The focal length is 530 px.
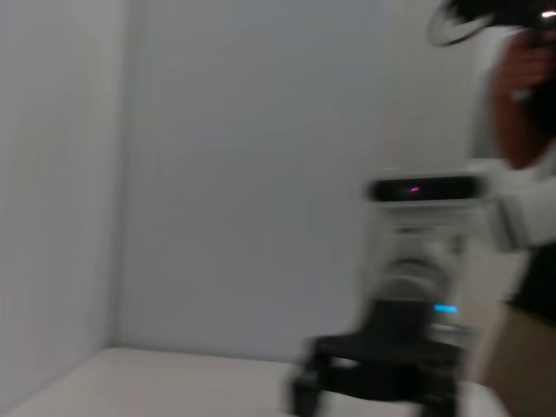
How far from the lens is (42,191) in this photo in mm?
655

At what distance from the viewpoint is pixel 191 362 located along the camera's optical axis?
2.681ft

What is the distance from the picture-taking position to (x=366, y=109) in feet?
2.541

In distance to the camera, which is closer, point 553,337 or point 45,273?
point 45,273

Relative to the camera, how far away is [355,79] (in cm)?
77.1

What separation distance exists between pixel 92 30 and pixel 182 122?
17.6 cm

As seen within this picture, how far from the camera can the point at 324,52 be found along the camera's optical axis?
0.773m

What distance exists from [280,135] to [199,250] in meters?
0.222

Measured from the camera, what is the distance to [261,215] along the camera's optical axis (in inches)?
32.09

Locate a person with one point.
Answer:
(521, 103)

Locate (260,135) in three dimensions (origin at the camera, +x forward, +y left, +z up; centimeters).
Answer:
(80.2, 1.8, 11.4)

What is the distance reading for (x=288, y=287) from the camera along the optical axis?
0.819 m

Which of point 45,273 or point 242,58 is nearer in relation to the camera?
point 45,273

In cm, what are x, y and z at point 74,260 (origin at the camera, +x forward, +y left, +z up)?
(74.5, 27.7, -6.9)

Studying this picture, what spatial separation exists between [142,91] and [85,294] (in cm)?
31.9

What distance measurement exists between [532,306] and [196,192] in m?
0.594

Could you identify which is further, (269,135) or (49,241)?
(269,135)

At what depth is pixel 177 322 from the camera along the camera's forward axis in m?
0.854
